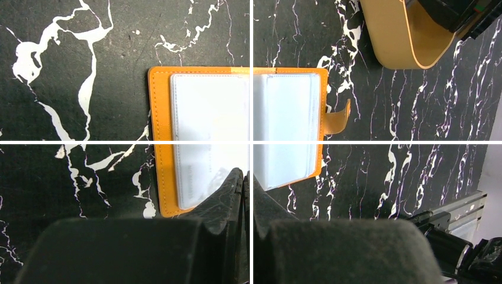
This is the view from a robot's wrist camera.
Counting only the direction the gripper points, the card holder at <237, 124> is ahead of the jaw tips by five centimetres.
